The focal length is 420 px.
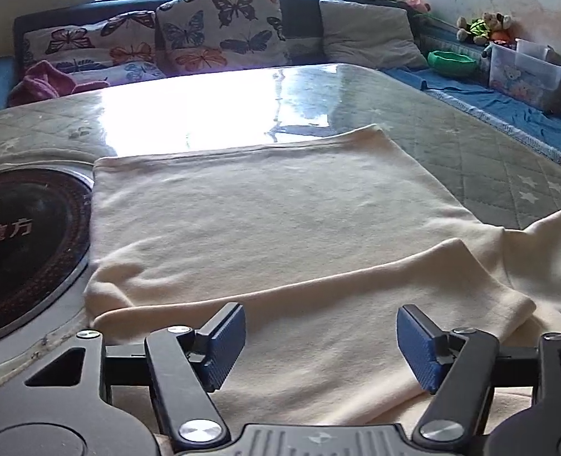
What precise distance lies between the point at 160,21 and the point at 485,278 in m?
1.808

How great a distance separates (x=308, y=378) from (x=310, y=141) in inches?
10.50

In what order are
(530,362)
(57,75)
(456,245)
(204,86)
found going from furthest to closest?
(57,75) > (204,86) > (456,245) > (530,362)

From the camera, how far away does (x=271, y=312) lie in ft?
0.708

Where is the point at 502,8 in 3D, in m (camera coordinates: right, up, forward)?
(1.258, 1.272, 1.898)

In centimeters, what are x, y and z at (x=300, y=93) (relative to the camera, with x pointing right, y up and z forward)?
(2.6, 18.7, 55.4)

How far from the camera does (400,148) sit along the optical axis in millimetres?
388

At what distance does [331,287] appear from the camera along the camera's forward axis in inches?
9.03

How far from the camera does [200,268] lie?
24.9 centimetres

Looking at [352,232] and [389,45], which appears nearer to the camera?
[352,232]

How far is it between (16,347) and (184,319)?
105mm

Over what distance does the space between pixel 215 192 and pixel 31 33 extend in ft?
5.550

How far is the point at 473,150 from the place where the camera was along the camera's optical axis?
437 millimetres

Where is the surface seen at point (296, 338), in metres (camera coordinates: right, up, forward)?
(0.007, -0.056, 0.206)

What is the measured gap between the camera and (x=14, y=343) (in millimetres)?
195

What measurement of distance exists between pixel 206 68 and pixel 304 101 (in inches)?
54.34

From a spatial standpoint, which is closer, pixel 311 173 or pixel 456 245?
pixel 456 245

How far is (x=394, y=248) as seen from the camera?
0.274m

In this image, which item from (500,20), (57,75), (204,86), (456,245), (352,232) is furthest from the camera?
(500,20)

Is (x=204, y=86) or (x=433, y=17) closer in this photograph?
(x=204, y=86)

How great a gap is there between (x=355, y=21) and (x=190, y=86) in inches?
70.98

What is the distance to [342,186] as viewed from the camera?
0.339m

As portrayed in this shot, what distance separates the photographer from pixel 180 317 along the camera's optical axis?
20.1 cm
